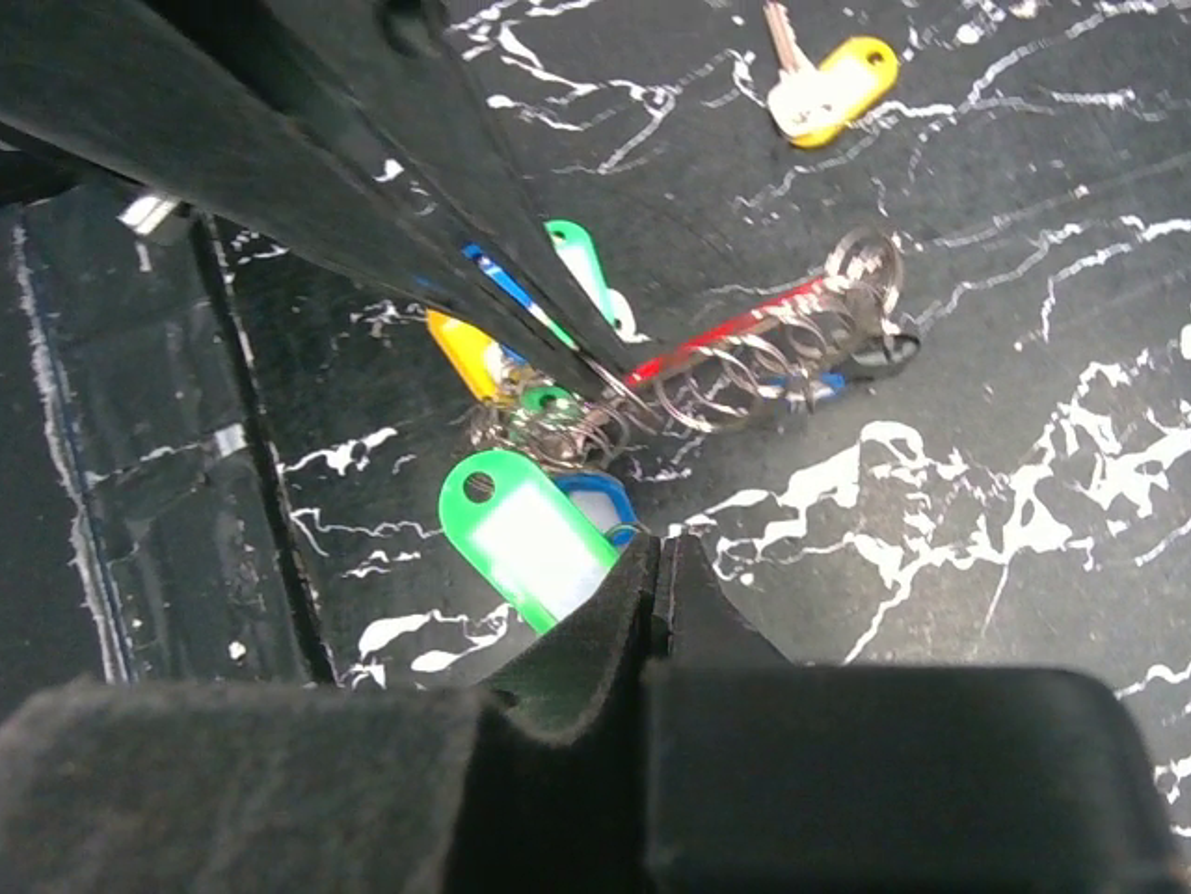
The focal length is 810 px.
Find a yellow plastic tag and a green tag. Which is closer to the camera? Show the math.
Yellow plastic tag: pixel (864, 64), depth ≈ 28.1 cm
Green tag: pixel (520, 531), depth ≈ 15.4 cm
Depths: 15.4 < 28.1
Closer to the camera: green tag
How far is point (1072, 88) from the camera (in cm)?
27.9
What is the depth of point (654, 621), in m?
0.102
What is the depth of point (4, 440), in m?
0.291
